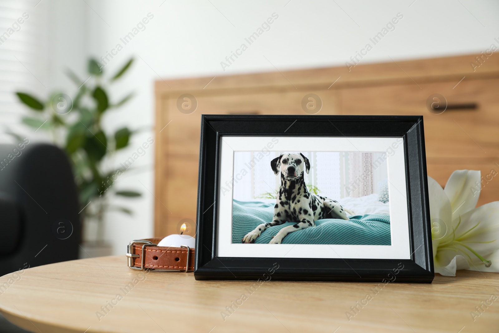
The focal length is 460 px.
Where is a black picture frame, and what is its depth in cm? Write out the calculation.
Pixel: (314, 264)
Edge pixels: (198, 194), (428, 207)
Apparent size = √((428 − 198)² + (207 − 194)²) = 230 px
True size ≈ 22.4 cm
Depth = focal length × true size ÷ apparent size = 460 × 22.4 ÷ 230 = 44.8 cm
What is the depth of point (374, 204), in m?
0.454
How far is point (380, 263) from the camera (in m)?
0.430
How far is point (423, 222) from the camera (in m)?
0.436
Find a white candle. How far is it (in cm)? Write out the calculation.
Pixel: (177, 241)
Edge pixels: (157, 243), (195, 240)
Apparent size = √((195 − 157)² + (243 − 240)²) = 38 px
True size ≈ 4.0 cm
Depth = focal length × true size ÷ apparent size = 460 × 4.0 ÷ 38 = 48.4 cm
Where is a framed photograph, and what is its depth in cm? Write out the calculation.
Pixel: (314, 198)
Edge pixels: (198, 197), (428, 203)
Apparent size = √((428 − 198)² + (203 − 197)²) = 230 px
True size ≈ 22.9 cm
Depth = focal length × true size ÷ apparent size = 460 × 22.9 ÷ 230 = 45.8 cm
